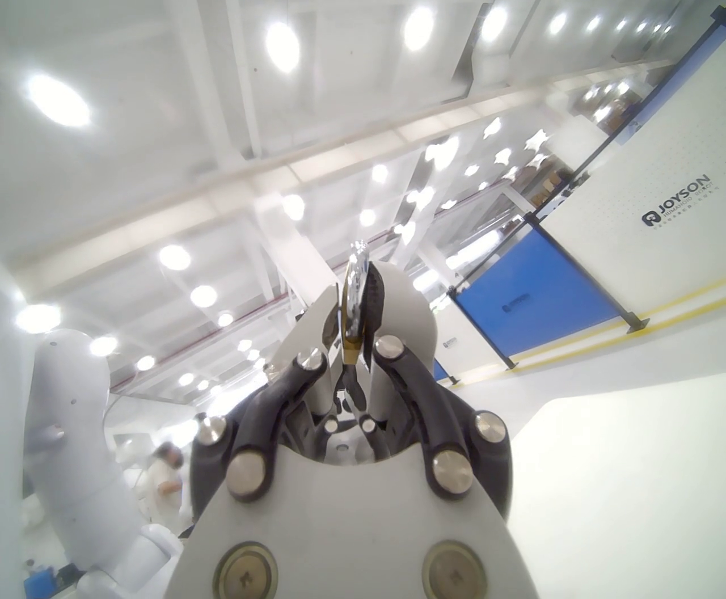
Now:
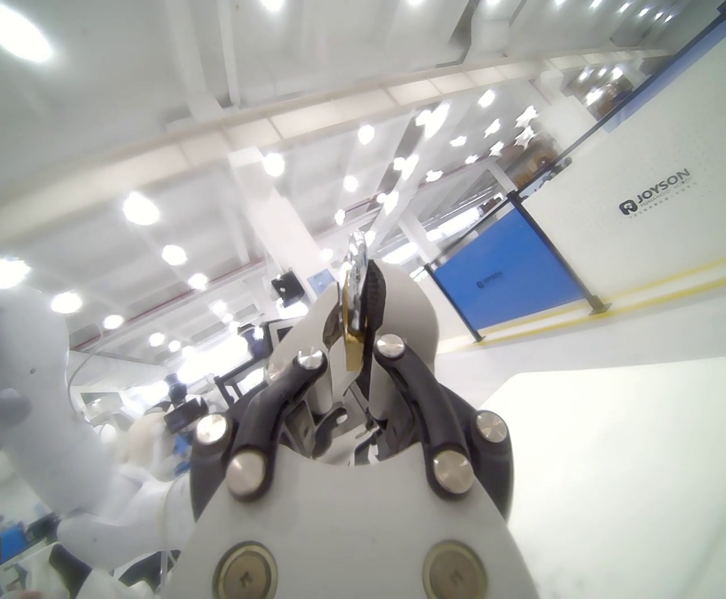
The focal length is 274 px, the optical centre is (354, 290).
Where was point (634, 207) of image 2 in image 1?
[657, 218]
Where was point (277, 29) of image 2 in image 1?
[291, 86]
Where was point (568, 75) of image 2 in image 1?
[574, 96]
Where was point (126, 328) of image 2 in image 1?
[157, 369]
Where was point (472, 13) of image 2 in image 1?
[471, 51]
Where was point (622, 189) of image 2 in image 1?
[642, 201]
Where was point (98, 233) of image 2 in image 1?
[134, 279]
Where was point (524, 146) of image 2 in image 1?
[536, 167]
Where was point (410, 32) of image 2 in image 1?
[414, 75]
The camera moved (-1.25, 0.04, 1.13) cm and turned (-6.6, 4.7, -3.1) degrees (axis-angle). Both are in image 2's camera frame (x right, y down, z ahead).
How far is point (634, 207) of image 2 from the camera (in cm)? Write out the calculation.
In image 1: (657, 218)
Lens distortion: too large to triangulate
Depth by eye: about 159.2 cm
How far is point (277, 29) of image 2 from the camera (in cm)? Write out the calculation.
In image 1: (291, 86)
Lens distortion: too large to triangulate
Depth by eye: about 223.2 cm
